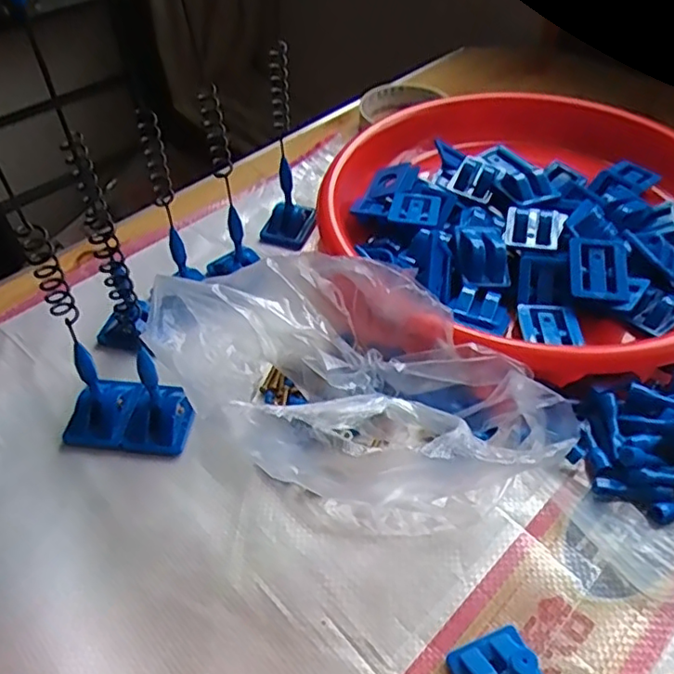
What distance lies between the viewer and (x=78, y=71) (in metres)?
1.10

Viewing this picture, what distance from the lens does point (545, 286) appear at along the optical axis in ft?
1.32

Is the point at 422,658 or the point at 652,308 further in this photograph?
the point at 652,308

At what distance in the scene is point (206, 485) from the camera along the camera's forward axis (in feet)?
1.07

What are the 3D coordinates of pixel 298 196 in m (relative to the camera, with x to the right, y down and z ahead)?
(-0.032, -0.117, 0.508)

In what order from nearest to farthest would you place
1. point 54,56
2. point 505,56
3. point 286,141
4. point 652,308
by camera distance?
point 652,308, point 286,141, point 505,56, point 54,56

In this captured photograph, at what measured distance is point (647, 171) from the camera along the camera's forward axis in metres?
0.49

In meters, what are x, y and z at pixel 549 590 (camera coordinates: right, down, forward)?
(0.099, 0.119, 0.286)

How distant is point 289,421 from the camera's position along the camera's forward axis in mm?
259

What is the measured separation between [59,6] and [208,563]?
1.03 metres

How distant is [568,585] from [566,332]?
0.15 metres

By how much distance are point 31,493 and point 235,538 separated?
11.1 cm

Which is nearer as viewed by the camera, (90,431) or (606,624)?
(606,624)

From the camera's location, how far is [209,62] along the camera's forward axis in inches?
43.17

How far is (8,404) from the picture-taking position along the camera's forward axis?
363 mm

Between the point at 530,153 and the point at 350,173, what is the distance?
16.1cm

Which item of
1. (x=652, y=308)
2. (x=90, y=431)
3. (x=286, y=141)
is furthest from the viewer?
(x=286, y=141)

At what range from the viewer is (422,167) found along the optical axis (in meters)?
0.51

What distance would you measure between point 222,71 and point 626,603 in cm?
107.8

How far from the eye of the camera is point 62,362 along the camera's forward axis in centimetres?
37.9

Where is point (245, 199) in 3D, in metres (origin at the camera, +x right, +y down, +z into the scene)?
(-0.076, -0.114, 0.508)

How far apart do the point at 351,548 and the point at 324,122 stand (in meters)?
0.43

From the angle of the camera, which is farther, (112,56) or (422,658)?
(112,56)
